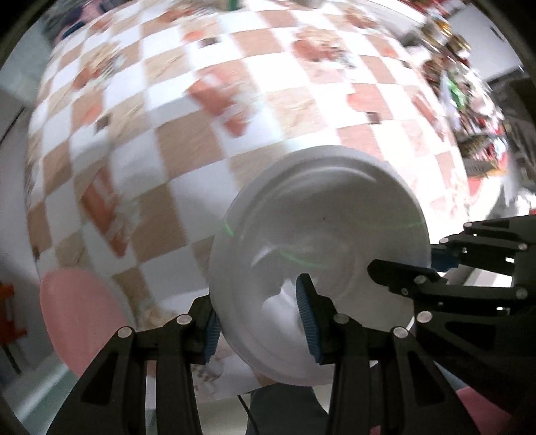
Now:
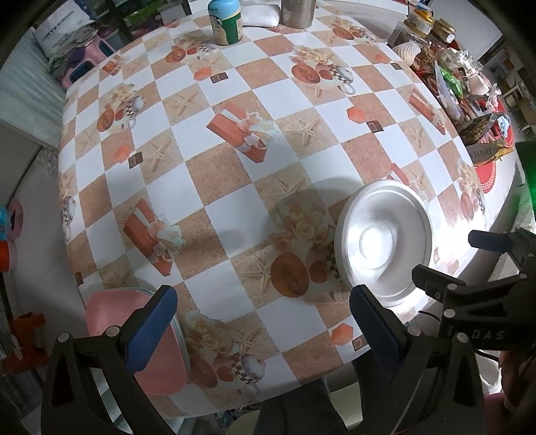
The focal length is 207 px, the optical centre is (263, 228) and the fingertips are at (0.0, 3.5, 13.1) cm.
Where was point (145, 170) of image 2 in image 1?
[112, 135]
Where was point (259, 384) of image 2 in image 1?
[217, 382]
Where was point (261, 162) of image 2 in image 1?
[239, 136]
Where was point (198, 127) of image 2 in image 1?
[175, 92]
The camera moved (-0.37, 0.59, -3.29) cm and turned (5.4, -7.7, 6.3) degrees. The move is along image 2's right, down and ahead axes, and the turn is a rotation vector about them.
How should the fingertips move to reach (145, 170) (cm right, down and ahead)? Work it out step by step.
Same point in image 1: (112, 135)
Lens distortion: too large to triangulate
Depth ≈ 24.7 cm
Right of the camera ≈ -16.5 cm
Down from the camera ≈ -8.1 cm
Offset = (right, down, depth) − fingertips = (-16.5, -8.1, 24.7) − (0.0, 3.5, 13.1) = (-16.5, -11.6, 11.6) cm
Between the fingers? no
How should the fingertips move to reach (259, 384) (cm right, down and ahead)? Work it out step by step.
Same point in image 1: (217, 382)
Lens distortion: too large to triangulate
Depth ≈ 22.0 cm
Right of the camera ≈ -0.6 cm
Down from the camera ≈ 21.0 cm
Offset = (right, down, depth) − fingertips = (-0.6, 21.0, 22.0) − (0.0, 3.5, 13.1) = (-0.6, 17.5, 8.9) cm
Between the fingers? no
